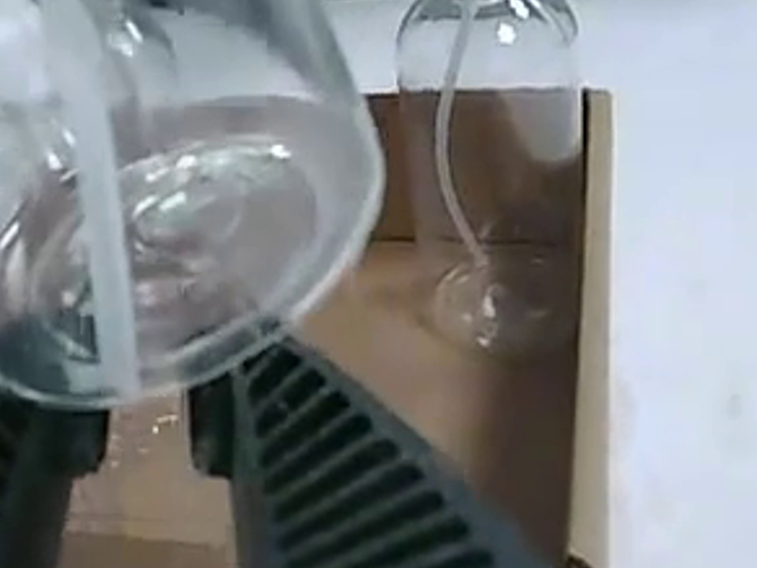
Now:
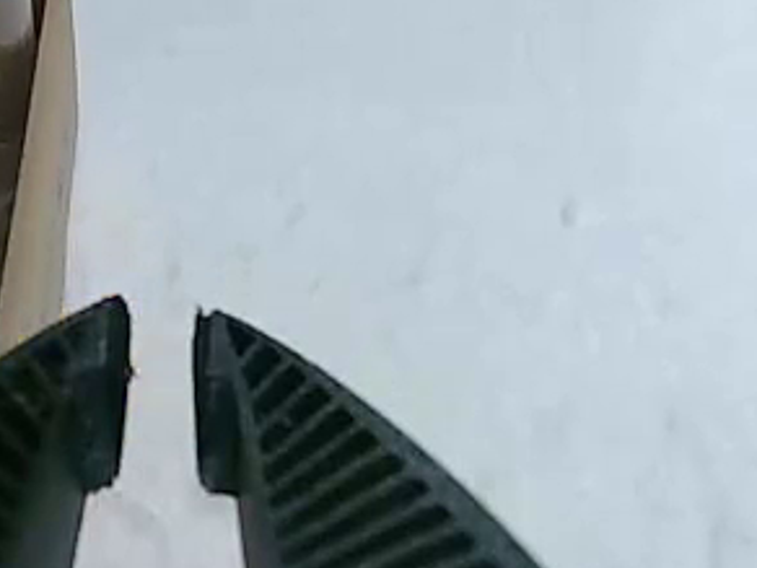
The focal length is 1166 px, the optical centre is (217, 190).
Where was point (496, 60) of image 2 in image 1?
out of view
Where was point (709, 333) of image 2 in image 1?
out of view
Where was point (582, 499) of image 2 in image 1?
out of view
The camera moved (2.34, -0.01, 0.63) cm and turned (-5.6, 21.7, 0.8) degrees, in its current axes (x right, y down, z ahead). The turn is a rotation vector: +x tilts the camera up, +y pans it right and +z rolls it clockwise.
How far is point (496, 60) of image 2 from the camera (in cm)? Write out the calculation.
Match in image 1: out of view, so can't triangulate
Depth by eye ≈ 39.5 cm
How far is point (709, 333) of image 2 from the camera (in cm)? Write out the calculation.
Match in image 1: out of view, so can't triangulate
Depth by eye ≈ 30.0 cm
